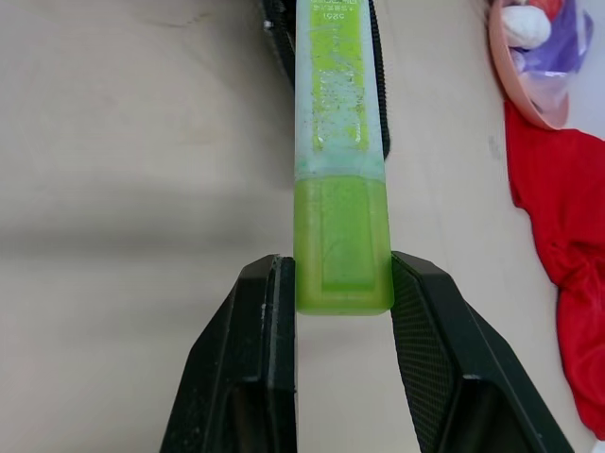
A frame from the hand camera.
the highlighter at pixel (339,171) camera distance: 99 mm.
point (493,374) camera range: 59 mm.
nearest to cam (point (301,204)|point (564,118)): Point (301,204).
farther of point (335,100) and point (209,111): Point (209,111).
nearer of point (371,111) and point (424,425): Point (424,425).
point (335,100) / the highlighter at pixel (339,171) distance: 22 mm.
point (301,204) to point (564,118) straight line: 578 mm.
